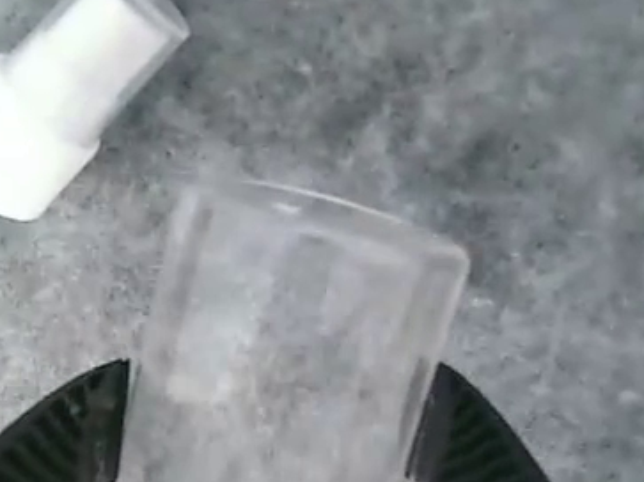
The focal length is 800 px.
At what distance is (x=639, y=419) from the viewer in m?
0.16

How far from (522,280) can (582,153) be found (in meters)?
0.03

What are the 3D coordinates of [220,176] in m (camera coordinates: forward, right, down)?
(0.153, -0.019, -0.013)

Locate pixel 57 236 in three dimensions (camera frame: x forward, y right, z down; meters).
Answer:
(0.156, -0.053, -0.001)

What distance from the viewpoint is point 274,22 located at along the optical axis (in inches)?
5.71

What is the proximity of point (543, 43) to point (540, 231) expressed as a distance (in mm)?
33

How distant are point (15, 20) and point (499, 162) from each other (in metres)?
0.09

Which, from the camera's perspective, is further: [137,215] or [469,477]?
[137,215]

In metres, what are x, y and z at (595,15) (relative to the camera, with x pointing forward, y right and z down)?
(0.142, 0.046, -0.038)

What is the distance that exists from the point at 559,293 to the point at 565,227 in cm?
1.3

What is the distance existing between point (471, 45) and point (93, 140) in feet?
0.23

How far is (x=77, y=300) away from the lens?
0.16 metres

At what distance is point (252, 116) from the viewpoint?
15.0 centimetres

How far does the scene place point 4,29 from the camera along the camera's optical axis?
145mm

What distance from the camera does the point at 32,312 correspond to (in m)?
0.16

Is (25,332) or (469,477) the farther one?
(25,332)

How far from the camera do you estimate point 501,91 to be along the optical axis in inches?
5.75

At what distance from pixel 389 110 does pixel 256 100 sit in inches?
0.96

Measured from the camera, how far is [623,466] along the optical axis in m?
0.16

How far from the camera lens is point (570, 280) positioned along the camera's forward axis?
15.4 centimetres
